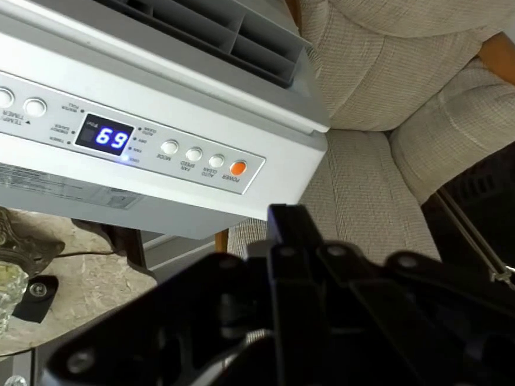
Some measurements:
**In a horizontally flipped copy of this photo, is the round orange power button at x=239, y=166 to the left or right of the display?
(a) left
(b) right**
a

**To wedge a folded napkin into the gap between the display and the round orange power button at x=239, y=166, which side of the display should it go against, from the camera's view: left or right?
(a) right
(b) left**
a

**Should someone behind the camera, looking the same way, grab the machine at x=87, y=91 with their right or left hand if they want to reach across their body?
(a) left
(b) right**
b

